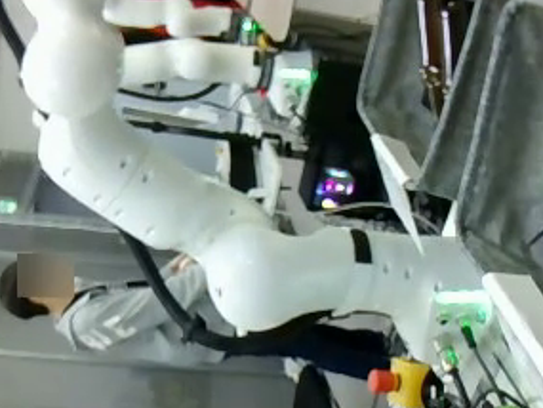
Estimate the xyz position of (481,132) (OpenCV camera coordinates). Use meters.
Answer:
(0.164, -0.058, 0.530)

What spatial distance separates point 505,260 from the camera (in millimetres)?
532

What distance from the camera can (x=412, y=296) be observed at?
84.6 centimetres

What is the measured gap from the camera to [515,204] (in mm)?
549

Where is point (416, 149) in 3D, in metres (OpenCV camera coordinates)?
(0.159, -0.062, 0.756)

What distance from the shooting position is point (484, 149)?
0.54m

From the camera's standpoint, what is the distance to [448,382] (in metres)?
0.89

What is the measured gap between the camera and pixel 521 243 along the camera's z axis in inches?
21.47

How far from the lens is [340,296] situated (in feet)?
2.68

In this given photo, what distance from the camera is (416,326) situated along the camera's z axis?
87.9 cm

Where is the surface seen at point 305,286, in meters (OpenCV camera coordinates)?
(0.039, 0.094, 0.789)

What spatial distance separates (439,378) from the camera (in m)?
0.91
